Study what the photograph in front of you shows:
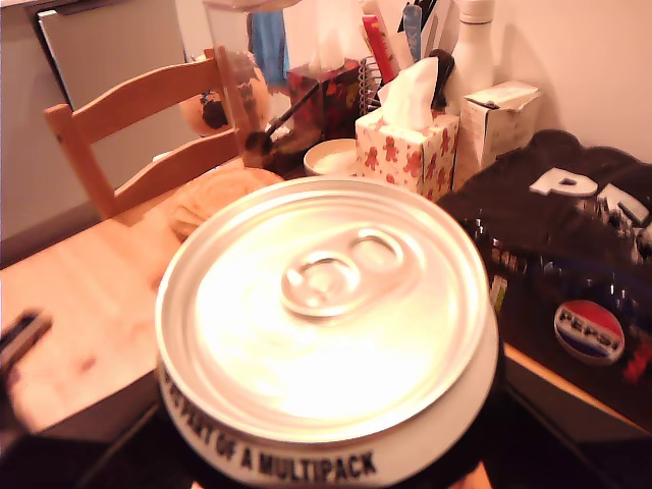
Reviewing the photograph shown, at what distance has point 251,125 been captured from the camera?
77.3cm

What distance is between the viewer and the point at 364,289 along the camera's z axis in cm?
7.1

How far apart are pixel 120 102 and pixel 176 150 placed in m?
0.13

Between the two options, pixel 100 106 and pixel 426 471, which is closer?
pixel 426 471

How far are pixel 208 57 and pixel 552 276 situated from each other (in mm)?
705

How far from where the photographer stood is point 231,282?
7.7 cm

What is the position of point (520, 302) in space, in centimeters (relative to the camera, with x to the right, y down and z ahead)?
(18.4, 5.4, 45.6)

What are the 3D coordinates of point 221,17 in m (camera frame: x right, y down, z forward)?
(-0.160, -0.329, 0.665)

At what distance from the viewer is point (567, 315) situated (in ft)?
1.39

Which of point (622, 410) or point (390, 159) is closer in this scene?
point (622, 410)

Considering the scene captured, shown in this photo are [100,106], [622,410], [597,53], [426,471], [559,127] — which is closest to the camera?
[426,471]

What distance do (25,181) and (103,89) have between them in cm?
46.6

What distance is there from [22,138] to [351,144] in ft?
4.87

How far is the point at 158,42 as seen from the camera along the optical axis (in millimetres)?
1809

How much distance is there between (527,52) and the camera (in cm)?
63.2

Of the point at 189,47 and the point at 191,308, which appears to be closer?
the point at 191,308

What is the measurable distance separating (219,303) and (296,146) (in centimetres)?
76.2

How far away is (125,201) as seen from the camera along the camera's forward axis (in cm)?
75.3

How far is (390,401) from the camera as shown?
0.06 meters

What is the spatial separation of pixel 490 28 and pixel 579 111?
0.16 meters

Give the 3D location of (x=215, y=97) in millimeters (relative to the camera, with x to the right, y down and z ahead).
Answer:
(-303, -385, 1190)

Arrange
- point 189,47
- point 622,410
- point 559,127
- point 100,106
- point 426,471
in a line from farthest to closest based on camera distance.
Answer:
point 189,47
point 100,106
point 559,127
point 622,410
point 426,471

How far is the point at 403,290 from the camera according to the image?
0.07 m
